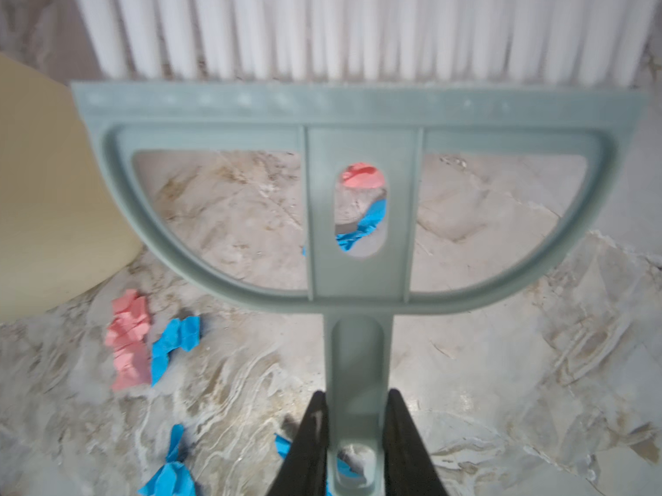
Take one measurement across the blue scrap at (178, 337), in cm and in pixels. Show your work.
Physical size ≈ 6.6 cm
Edge pixels: (151, 363), (199, 318)
Size in the image = √((199 − 151)² + (363 − 318)²) = 66 px
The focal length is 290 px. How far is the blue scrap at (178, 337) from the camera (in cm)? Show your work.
Depth = focal length × physical size / size in the image = 290 × 6.6 / 66 = 29.0 cm
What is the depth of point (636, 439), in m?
0.232
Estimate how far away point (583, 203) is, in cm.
6.5
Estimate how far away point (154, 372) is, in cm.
29.1
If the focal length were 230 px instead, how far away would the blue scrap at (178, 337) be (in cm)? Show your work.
Depth = focal length × physical size / size in the image = 230 × 6.6 / 66 = 23.0 cm
